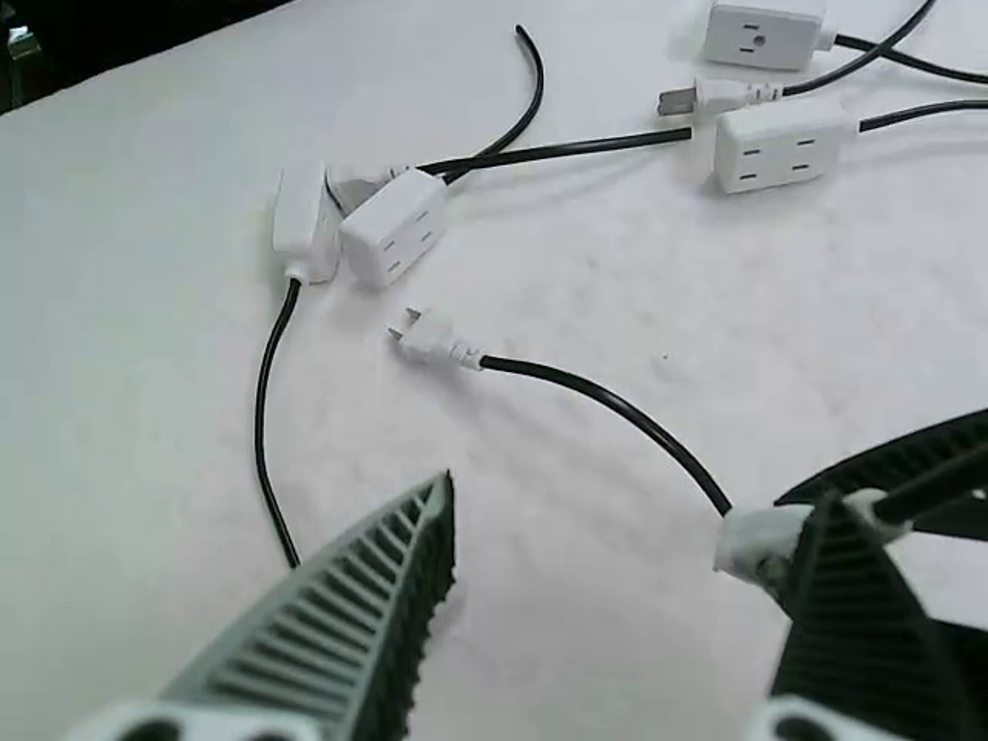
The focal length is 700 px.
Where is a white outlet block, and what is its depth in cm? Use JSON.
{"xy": [394, 224], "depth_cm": 29.3}
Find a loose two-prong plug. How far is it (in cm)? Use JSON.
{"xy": [425, 331], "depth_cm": 28.5}
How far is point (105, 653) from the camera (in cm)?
25.3
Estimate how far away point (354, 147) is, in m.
0.34
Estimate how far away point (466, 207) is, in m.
0.32
